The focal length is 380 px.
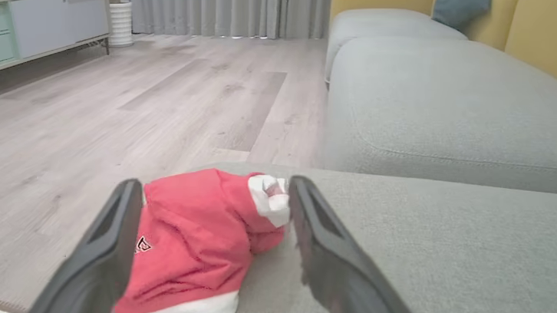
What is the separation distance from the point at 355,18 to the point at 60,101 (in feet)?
5.401

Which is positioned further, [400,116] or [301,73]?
[301,73]

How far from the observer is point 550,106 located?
79.7 centimetres

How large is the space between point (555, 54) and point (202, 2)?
3.185 metres

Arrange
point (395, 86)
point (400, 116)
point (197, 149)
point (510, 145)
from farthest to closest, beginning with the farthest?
point (197, 149)
point (395, 86)
point (400, 116)
point (510, 145)

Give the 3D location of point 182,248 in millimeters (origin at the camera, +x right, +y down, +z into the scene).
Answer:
(-72, 70, 276)

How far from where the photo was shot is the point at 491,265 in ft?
1.109

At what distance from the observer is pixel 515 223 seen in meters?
0.400

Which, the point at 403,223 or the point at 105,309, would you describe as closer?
the point at 105,309

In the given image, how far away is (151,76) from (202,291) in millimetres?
2264

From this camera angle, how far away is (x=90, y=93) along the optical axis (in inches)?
76.25

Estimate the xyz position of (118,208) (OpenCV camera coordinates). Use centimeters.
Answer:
(-3.9, 1.3, 8.7)

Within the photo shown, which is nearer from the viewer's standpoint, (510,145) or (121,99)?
(510,145)

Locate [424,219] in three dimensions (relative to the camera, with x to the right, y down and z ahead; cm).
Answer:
(14.2, 6.3, 39.7)

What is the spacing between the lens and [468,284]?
0.314 meters

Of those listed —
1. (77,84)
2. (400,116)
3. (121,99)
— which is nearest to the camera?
(400,116)

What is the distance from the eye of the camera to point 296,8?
3.645 m

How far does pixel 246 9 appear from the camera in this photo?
3.661 m

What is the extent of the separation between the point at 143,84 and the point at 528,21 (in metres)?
1.778

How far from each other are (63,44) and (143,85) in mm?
757

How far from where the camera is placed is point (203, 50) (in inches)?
122.35

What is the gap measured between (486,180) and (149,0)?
3.882 metres

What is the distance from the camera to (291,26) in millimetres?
3712
